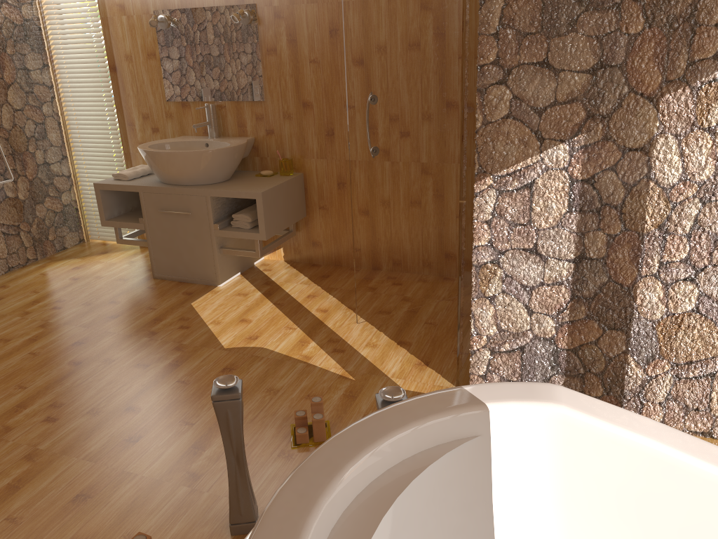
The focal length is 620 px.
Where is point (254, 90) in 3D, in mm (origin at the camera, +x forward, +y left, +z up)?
(3621, 606, 1039)

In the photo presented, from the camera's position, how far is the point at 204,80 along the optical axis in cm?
372

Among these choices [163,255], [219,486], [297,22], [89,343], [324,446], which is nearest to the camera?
[324,446]

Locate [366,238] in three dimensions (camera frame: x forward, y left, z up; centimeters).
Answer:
(287, -3, 14)

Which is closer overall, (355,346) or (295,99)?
(355,346)

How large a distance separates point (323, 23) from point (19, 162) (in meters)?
2.14

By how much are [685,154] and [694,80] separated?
21 cm

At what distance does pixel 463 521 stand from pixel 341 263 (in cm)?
273

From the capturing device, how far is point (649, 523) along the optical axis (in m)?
1.10

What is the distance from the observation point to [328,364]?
267 centimetres

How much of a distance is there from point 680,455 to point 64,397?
227 centimetres

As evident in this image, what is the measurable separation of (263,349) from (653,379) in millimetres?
1610

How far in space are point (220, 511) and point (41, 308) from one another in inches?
81.8

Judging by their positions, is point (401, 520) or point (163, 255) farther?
point (163, 255)

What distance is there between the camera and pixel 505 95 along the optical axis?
1.93 metres

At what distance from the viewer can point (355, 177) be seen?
275cm

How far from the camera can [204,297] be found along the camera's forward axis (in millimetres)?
3431

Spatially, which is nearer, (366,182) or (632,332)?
(632,332)

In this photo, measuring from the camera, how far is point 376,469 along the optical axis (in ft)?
3.32

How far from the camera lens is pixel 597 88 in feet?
6.01

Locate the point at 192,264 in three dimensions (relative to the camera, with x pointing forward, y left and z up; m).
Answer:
(3.60, 0.96, 0.03)

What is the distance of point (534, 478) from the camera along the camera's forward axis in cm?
114

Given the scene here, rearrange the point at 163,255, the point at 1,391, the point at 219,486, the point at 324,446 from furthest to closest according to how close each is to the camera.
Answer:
the point at 163,255
the point at 1,391
the point at 219,486
the point at 324,446
